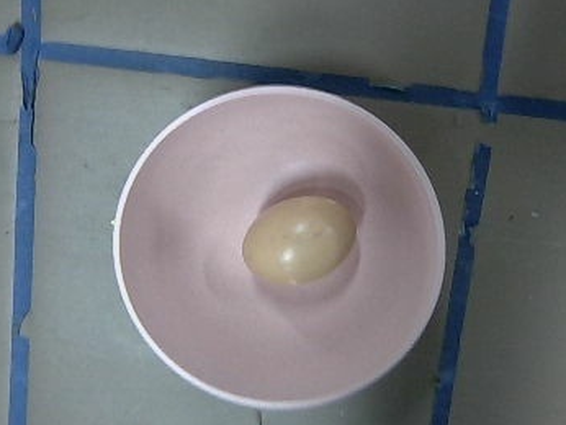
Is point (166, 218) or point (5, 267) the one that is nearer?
point (166, 218)

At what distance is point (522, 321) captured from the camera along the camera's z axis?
0.417 metres

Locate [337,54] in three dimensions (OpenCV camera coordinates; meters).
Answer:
(0.028, -0.082, 0.389)

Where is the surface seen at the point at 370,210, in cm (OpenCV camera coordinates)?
(4.5, -0.1, 38.9)

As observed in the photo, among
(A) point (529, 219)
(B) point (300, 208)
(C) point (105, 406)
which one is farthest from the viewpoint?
(C) point (105, 406)

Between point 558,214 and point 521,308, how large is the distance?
0.184 feet

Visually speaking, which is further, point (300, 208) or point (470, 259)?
point (470, 259)

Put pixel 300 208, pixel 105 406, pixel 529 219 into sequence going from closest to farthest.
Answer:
pixel 300 208, pixel 529 219, pixel 105 406

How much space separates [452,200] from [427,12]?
0.100m

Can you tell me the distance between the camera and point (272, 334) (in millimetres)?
399

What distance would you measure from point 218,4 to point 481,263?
0.197 m

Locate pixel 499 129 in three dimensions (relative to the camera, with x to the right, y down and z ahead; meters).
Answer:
(0.114, -0.043, 0.393)

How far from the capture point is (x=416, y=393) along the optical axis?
1.414ft

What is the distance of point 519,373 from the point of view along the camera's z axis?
424 mm

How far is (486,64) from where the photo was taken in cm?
38.5

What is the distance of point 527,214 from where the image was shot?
40.2cm

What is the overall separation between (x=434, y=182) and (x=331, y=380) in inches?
4.65

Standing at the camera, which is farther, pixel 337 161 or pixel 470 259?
pixel 470 259

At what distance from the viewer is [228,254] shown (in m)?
0.407

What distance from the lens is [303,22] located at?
1.265 feet

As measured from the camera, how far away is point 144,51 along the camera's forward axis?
0.394 meters

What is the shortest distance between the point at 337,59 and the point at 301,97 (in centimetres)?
7.2

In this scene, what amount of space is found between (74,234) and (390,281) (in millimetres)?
173
